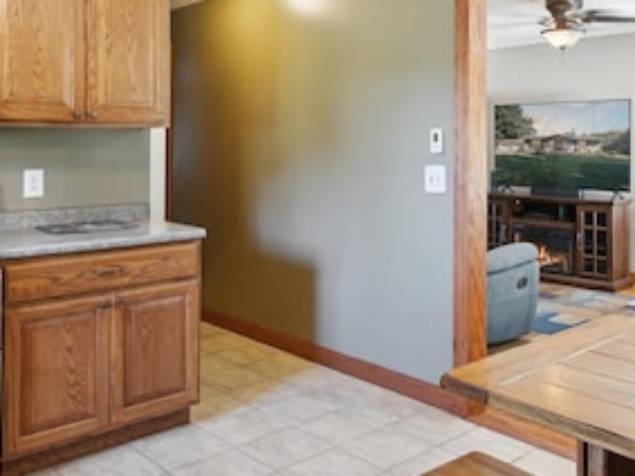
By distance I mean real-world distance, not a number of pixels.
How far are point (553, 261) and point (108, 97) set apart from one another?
15.5ft

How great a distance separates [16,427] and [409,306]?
1.84m

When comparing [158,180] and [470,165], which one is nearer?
[470,165]

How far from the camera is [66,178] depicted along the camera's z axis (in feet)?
11.6

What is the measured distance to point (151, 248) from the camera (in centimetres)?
314

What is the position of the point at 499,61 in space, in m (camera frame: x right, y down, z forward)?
(2.09, -2.02, 7.45)

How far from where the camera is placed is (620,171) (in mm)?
6357

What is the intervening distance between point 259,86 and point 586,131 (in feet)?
12.3

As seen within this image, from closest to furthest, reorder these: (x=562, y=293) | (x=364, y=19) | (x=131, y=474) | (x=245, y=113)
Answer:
(x=131, y=474) → (x=364, y=19) → (x=245, y=113) → (x=562, y=293)

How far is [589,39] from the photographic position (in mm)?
6460

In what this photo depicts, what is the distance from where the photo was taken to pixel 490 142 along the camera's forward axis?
24.7 ft

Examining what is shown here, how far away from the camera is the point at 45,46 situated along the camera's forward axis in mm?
3100

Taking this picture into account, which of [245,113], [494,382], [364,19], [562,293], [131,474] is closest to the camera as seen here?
[494,382]

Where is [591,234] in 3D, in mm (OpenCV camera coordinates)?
(2588, -38, 6233)

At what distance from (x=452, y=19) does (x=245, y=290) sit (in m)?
2.42

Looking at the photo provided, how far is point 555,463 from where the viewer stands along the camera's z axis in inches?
115

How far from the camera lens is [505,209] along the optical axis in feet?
22.8

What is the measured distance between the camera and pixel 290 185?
4335mm

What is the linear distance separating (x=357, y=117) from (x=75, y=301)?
1751mm

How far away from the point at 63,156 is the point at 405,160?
1718mm

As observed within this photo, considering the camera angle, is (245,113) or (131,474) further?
(245,113)

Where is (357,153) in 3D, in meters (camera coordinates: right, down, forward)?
(0.24, -0.49, 3.85)

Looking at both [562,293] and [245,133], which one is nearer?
[245,133]
